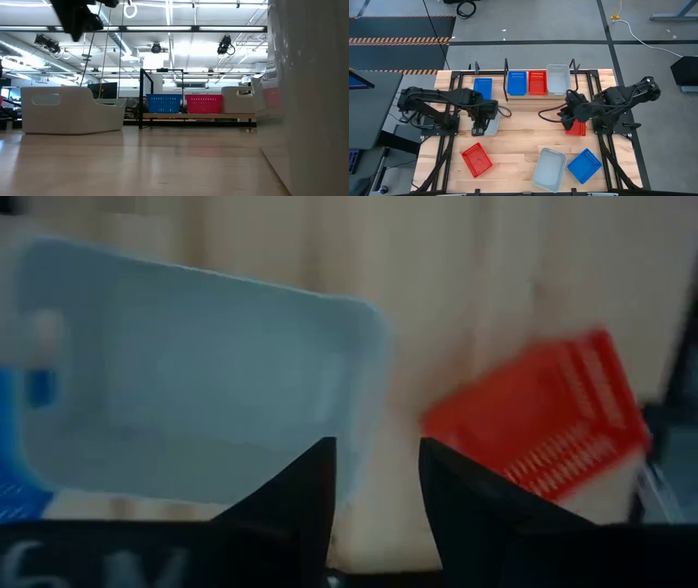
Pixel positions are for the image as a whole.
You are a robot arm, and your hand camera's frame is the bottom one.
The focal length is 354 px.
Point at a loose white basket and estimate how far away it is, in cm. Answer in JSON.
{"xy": [196, 382], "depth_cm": 26.1}
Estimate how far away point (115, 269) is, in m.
0.237
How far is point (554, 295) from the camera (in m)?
0.290
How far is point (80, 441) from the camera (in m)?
0.226
